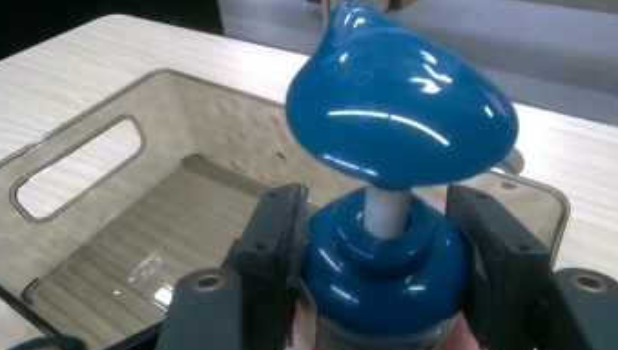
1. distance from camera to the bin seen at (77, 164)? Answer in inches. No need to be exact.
approximately 13 inches
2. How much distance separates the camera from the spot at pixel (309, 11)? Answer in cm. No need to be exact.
approximately 225 centimetres
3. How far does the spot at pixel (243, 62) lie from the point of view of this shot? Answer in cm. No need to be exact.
approximately 45 centimetres
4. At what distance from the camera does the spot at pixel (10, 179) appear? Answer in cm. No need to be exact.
approximately 22 centimetres
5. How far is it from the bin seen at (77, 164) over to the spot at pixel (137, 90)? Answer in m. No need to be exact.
approximately 0.11 metres
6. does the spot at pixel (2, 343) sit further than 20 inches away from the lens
no
